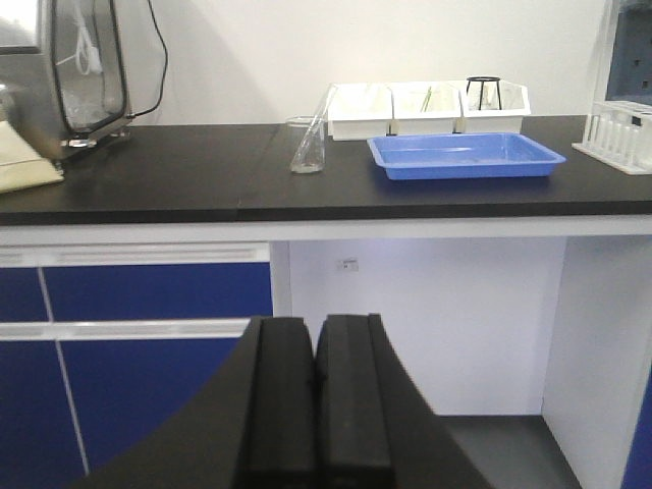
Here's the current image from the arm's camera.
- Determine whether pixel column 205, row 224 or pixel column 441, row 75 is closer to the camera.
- pixel column 205, row 224
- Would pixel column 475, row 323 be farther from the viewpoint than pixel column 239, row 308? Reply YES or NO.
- YES
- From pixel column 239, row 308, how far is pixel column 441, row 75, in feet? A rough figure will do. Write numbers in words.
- three feet
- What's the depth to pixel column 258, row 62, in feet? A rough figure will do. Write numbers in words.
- five feet
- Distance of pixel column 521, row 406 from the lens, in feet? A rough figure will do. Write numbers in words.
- four feet
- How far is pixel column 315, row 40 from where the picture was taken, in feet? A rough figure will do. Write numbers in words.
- five feet
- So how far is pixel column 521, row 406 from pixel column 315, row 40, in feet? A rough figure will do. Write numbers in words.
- four feet
